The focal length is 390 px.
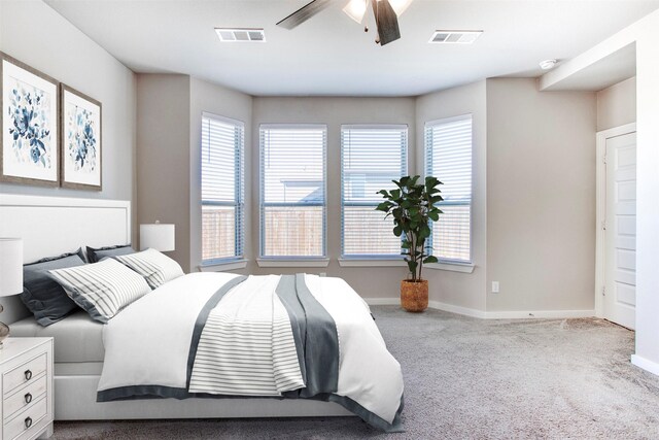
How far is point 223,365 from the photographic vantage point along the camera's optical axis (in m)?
2.00

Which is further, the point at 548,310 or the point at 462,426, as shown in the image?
the point at 548,310

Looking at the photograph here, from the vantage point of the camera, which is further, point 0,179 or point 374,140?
point 374,140

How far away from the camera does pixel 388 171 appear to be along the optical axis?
5125 millimetres

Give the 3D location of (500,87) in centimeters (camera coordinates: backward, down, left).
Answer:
(-441, -152, -196)

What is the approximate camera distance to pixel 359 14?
7.64 feet

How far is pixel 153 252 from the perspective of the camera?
3258mm

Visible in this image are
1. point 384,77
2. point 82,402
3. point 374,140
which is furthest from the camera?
point 374,140

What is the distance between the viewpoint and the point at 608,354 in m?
3.28

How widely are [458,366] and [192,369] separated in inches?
80.9

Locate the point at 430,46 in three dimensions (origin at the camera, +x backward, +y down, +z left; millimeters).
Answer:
(-3537, -1587, -931)

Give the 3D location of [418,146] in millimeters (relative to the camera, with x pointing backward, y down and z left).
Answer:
(-5086, -964, -1175)

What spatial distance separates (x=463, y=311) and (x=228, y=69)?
382 centimetres

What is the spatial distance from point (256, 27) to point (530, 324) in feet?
13.2

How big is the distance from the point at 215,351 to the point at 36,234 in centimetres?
149

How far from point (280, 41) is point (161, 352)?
8.87 ft

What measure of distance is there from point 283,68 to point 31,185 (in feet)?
8.16

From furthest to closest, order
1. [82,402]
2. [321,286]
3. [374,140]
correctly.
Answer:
1. [374,140]
2. [321,286]
3. [82,402]

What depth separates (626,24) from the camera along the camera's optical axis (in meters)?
3.12

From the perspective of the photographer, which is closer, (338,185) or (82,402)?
(82,402)

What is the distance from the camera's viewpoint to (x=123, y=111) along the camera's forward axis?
396 cm

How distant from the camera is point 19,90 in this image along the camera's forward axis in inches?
98.7

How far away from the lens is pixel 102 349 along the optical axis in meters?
2.12
